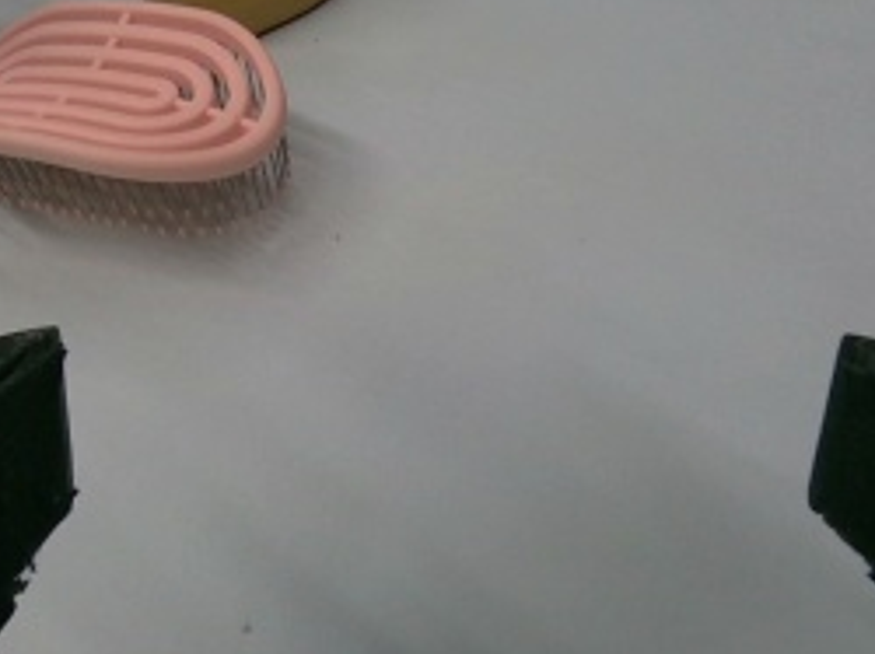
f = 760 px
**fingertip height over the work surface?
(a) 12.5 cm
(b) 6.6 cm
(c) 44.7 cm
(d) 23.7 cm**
b

